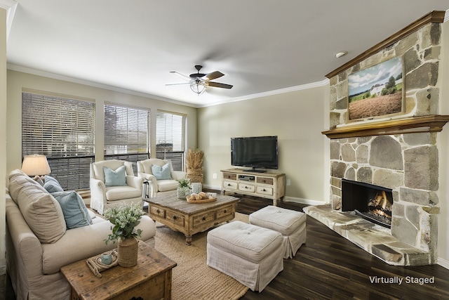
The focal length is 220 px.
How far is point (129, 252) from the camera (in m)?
1.491
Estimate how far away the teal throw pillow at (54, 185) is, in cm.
218.9
